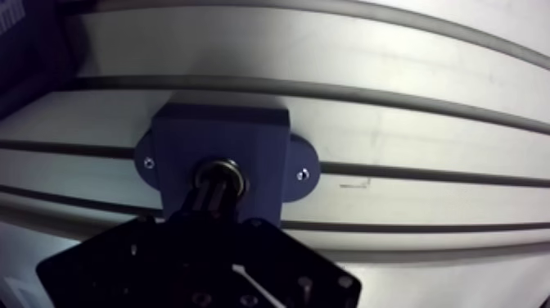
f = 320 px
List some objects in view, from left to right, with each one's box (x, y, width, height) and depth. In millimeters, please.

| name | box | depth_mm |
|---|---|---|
| dark blue box | [0, 0, 75, 120] | 156 |
| metal ring | [194, 159, 52, 38] | 169 |

